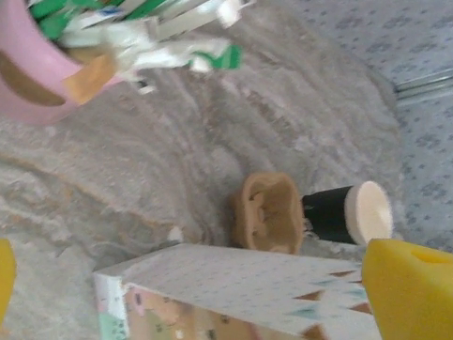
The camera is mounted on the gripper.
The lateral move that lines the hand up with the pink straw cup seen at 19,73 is 5 inches left.
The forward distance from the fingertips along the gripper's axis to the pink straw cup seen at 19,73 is 7 inches.
